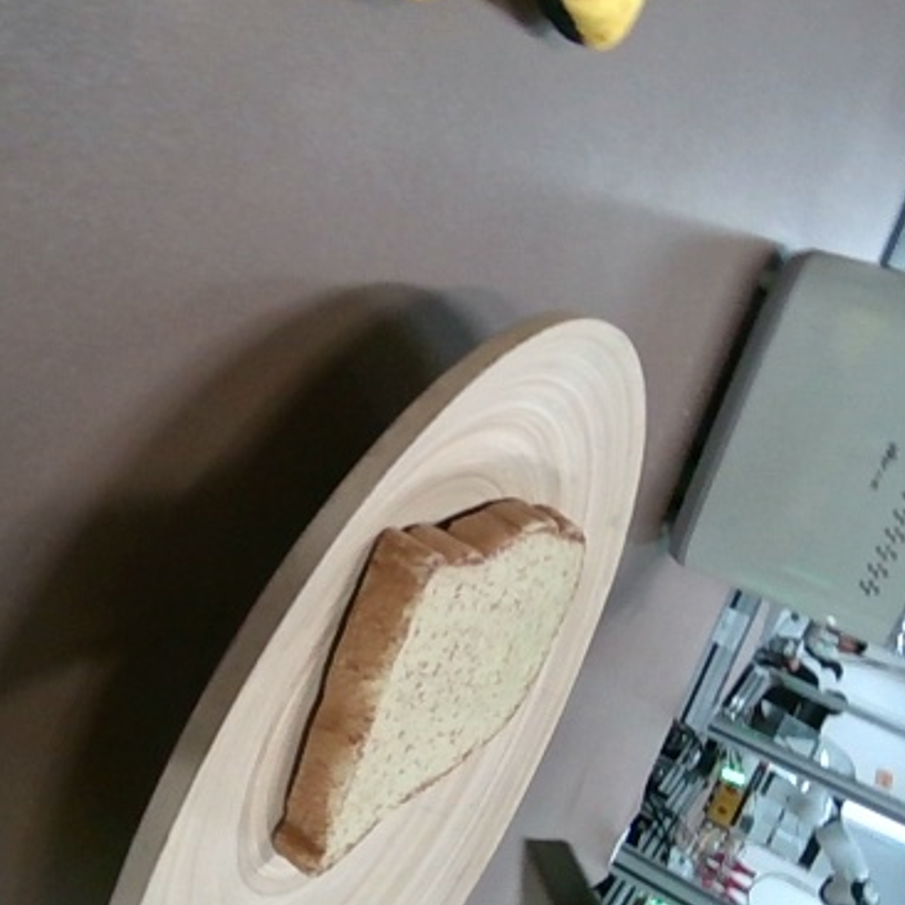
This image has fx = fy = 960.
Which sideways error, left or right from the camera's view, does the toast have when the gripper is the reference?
right
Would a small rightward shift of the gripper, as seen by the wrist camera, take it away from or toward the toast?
toward
